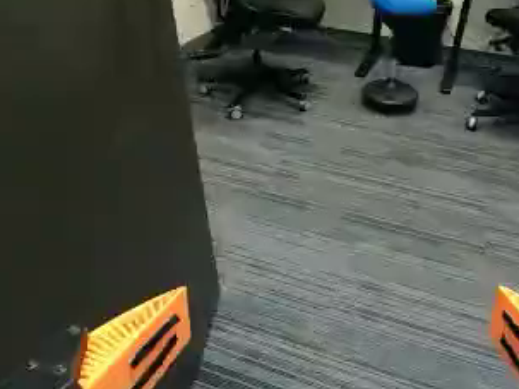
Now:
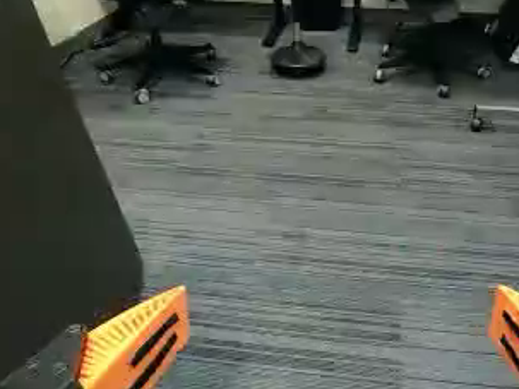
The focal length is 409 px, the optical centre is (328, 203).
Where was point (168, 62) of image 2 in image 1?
[264, 82]
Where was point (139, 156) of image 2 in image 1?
[224, 174]
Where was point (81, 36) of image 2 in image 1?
[187, 46]
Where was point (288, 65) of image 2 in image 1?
[380, 101]
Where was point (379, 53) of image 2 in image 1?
[474, 99]
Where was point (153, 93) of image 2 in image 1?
[245, 111]
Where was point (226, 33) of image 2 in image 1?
[322, 58]
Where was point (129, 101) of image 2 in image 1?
[221, 116]
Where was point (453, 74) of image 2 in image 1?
out of view
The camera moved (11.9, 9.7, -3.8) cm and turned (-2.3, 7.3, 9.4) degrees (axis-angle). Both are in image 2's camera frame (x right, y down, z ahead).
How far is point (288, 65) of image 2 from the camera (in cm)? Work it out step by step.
Same point in image 1: (380, 101)
Lens distortion: small
Corrected for the turn = (380, 101) rotated by (2.3, -7.3, -9.4) degrees = (309, 81)
Disparity in x = 309 - 288 = 21 px
Pixels from centre = 309 - 328 = -19 px
Depth = (focal length * move right - pixels from centre * move ahead) / disparity = (409 * 11.9 - (-19) * (-3.8)) / 21 = (4867.1 - 72.2) / 21 = 4794.9 / 21 = 228.3 cm
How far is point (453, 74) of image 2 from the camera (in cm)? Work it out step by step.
Same point in image 1: out of view, so can't triangulate
Depth: about 236.7 cm
